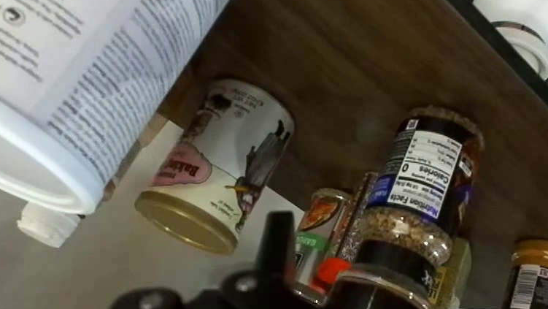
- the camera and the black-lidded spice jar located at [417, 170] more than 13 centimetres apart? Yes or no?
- Yes
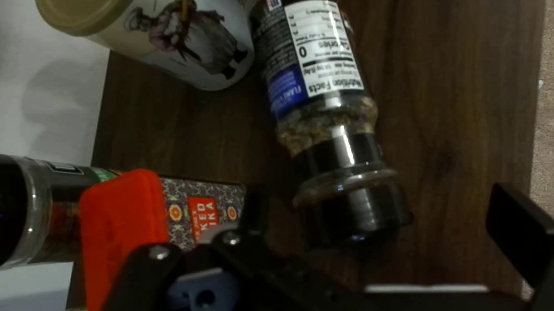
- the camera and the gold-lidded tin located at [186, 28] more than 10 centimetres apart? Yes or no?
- Yes
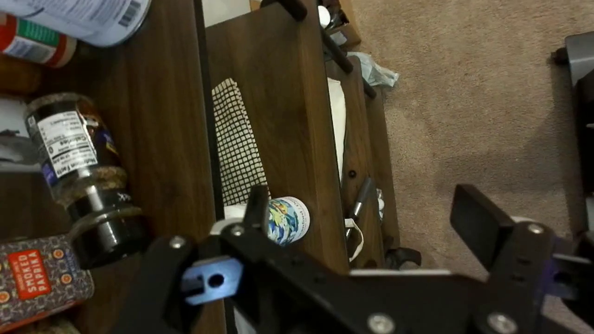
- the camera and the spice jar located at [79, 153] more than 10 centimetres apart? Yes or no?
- Yes
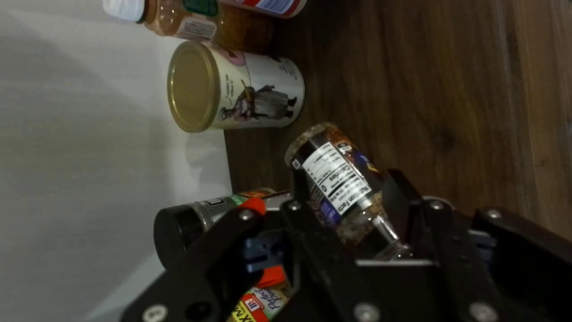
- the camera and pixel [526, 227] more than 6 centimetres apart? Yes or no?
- Yes
